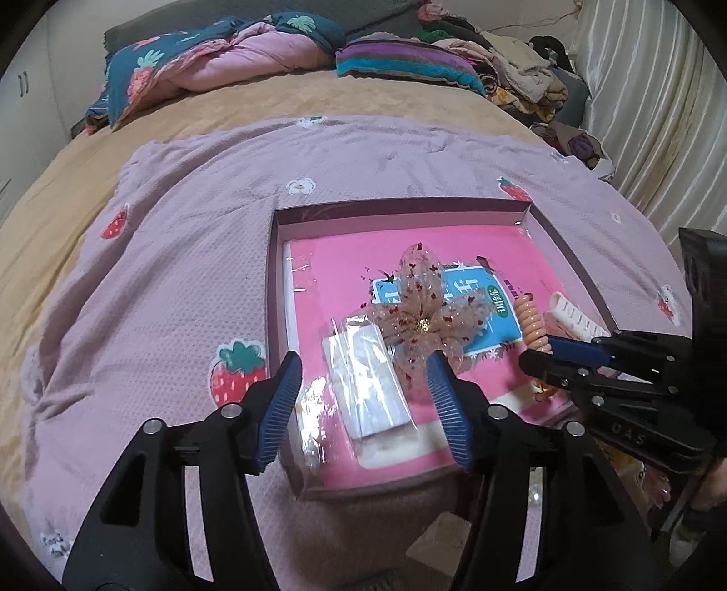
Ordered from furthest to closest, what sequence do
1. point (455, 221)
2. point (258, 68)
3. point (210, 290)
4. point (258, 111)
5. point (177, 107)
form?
point (258, 68) > point (177, 107) > point (258, 111) > point (455, 221) > point (210, 290)

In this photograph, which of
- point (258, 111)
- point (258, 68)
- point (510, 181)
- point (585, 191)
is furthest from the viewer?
point (258, 68)

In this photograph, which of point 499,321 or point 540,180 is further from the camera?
point 540,180

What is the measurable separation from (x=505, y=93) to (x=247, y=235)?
5.472ft

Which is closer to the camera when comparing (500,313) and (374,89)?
(500,313)

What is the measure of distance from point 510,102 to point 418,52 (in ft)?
2.584

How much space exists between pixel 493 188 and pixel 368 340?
0.312m

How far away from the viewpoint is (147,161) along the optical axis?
32.7cm

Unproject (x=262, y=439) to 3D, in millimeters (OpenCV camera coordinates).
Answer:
(-30, 44, 70)

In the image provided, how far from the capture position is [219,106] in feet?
1.897

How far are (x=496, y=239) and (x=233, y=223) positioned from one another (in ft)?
0.943

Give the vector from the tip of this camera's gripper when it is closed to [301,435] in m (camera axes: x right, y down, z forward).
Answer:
(-0.040, 0.060, 0.032)

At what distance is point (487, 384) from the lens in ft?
0.629

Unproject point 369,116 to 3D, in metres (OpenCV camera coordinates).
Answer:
(0.012, -0.343, 0.479)

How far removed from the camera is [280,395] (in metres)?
0.093

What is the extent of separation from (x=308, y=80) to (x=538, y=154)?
0.743 m

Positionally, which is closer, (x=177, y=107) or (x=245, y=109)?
(x=245, y=109)

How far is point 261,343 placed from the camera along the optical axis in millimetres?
197

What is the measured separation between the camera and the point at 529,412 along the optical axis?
6.99 inches

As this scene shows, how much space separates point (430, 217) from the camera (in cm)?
28.2

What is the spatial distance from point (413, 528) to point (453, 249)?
24.8 cm

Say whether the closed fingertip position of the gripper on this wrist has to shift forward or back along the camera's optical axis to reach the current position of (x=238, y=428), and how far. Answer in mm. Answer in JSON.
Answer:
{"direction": "back", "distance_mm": 60}

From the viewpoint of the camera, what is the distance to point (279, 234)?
0.244 metres

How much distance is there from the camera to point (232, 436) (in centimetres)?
6.7

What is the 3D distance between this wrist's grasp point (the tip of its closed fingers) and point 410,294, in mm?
85

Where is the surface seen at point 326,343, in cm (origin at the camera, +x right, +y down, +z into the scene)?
(-2.5, 3.6, 18.3)

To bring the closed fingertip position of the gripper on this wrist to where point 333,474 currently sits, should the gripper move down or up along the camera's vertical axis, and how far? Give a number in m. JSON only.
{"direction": "down", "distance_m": 0.081}
